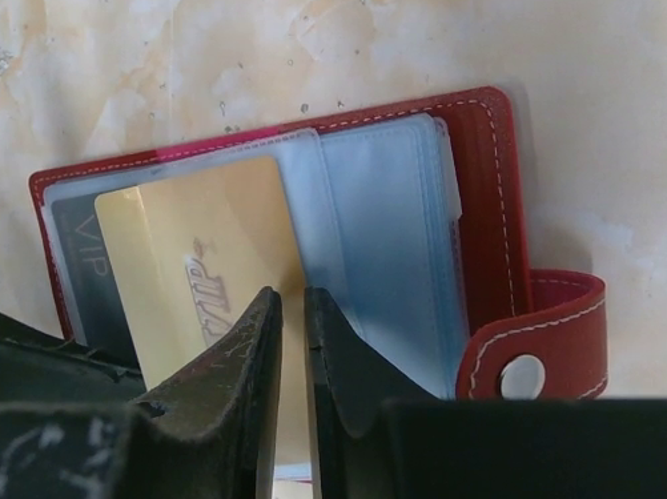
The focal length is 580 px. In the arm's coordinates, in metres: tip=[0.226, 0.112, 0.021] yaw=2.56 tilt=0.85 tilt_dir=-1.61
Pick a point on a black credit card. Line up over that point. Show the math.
Black credit card: at (92, 297)
Where the gripper would land: (295, 297)
Offset right in the picture ≈ -0.076 m
Offset up in the picture ≈ -0.013 m
Picture right, in the arm's axes = (cos(yaw), sin(yaw)) = (cos(2.56), sin(2.56)) = (-0.836, 0.549)
Picture up, in the arm's axes = (-sin(yaw), cos(yaw)) = (-0.549, -0.836)
Move = offset right · picture right + offset up · picture up = -0.076 · (-0.836, 0.549) + (-0.013) · (-0.549, -0.836) = (0.071, -0.031) m
New position = tip + move = (0.226, 0.112) + (0.071, -0.031) = (0.297, 0.081) m
Length of the move = √(0.071² + (-0.031)²) = 0.077 m
Already lined up (within 0.02 m)? 0.077 ≥ 0.02, so no
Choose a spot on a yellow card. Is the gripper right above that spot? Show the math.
Yellow card: at (199, 234)
Where the gripper would land: (295, 297)
Offset right in the picture ≈ -0.027 m
Offset up in the picture ≈ 0.015 m
Picture right, in the arm's axes = (cos(yaw), sin(yaw)) = (cos(2.56), sin(2.56)) = (-0.836, 0.549)
Picture up, in the arm's axes = (-sin(yaw), cos(yaw)) = (-0.549, -0.836)
Move = offset right · picture right + offset up · picture up = -0.027 · (-0.836, 0.549) + 0.015 · (-0.549, -0.836) = (0.014, -0.027) m
New position = tip + move = (0.226, 0.112) + (0.014, -0.027) = (0.240, 0.085) m
Length of the move = √(0.014² + (-0.027)²) = 0.030 m
Lined up (within 0.02 m)? 0.030 ≥ 0.02, so no
